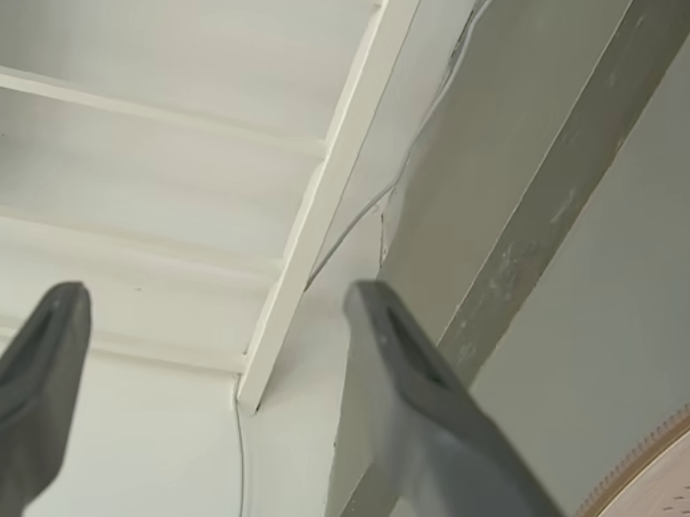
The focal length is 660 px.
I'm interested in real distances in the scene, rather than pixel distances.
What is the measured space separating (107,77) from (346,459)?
0.714 metres

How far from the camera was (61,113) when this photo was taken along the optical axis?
981 millimetres

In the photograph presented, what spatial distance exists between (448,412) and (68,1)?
99.3 cm

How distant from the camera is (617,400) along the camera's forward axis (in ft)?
2.280

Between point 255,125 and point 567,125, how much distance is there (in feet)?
1.137

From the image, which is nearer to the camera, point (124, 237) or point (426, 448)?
point (426, 448)

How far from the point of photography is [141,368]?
1006mm

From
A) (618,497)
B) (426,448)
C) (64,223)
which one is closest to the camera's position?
(426,448)

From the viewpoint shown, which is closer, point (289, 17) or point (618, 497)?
point (618, 497)

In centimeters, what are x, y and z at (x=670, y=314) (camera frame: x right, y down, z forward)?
(28.7, 5.0, 65.7)

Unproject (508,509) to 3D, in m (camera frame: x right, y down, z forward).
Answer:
(0.017, 0.026, 0.073)

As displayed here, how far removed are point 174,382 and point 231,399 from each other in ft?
0.327

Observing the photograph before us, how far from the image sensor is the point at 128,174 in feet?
3.440

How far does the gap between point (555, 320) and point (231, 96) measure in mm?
577

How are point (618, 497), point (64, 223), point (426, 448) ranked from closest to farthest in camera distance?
point (426, 448) → point (618, 497) → point (64, 223)

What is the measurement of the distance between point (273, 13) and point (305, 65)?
97 mm

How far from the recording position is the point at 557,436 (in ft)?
2.502

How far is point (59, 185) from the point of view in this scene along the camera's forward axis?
1.003m

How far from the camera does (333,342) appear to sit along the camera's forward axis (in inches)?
44.89

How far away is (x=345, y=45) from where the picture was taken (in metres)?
1.017

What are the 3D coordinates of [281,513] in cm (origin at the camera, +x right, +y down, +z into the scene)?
(-10.3, 41.4, 105.6)

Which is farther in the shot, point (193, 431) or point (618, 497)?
point (193, 431)

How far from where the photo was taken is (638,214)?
71.2 cm
